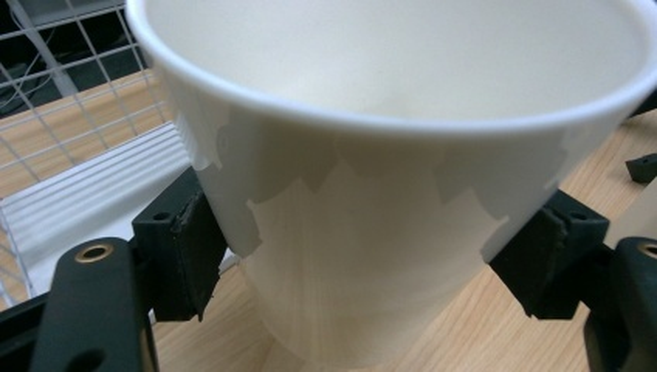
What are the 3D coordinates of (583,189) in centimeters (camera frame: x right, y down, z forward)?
(21.1, 0.4, 27.4)

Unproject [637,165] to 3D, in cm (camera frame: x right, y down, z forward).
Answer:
(25.0, -1.6, 26.8)

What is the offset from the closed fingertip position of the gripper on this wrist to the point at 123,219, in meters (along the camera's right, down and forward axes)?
(-0.147, 0.016, 0.110)

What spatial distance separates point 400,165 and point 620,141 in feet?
1.29

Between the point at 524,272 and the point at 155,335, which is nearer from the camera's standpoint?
the point at 524,272

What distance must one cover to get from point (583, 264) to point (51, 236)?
272 mm

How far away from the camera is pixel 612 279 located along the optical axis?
0.06 metres

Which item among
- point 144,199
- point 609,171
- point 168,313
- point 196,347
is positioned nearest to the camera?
point 168,313

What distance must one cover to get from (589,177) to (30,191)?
0.44 meters

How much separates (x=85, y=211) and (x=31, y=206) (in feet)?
0.13

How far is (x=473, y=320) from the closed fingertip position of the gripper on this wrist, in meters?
0.14

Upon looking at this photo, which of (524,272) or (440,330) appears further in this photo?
(440,330)

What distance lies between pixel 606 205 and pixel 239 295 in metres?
0.28

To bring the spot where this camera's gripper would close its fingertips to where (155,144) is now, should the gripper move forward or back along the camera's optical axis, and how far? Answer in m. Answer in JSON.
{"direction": "forward", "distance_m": 0.160}

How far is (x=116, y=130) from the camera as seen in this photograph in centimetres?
31.0

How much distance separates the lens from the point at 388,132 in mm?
36

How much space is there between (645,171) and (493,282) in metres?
0.17

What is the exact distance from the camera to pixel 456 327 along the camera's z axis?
0.19 m

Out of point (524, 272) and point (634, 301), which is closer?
point (634, 301)

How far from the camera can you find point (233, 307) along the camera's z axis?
0.20 m

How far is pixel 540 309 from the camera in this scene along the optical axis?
0.08 metres

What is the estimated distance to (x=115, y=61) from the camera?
5.642 feet

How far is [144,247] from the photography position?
0.234 feet

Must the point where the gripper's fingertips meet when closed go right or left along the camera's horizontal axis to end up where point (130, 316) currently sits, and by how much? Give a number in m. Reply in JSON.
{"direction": "left", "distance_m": 0.042}

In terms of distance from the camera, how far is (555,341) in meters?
0.19

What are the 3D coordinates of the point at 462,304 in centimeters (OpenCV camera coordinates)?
(8.3, 7.3, 20.4)

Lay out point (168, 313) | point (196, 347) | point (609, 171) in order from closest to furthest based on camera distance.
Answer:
1. point (168, 313)
2. point (196, 347)
3. point (609, 171)
